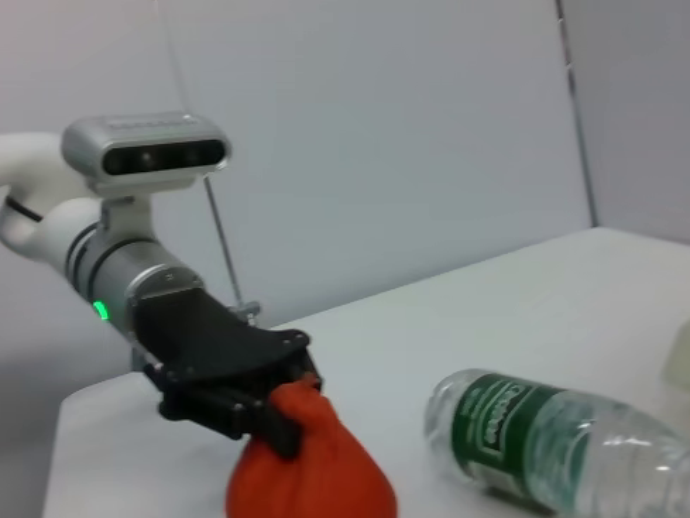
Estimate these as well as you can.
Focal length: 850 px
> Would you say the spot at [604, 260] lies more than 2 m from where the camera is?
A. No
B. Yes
A
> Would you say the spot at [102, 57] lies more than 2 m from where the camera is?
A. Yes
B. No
B
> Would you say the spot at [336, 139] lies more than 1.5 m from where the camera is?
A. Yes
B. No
B
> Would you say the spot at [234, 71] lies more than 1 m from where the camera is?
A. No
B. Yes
A
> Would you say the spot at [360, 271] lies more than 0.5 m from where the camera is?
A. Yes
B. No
A
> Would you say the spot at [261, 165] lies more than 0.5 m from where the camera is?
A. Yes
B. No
A
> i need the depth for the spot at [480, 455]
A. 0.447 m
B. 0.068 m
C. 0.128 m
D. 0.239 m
A
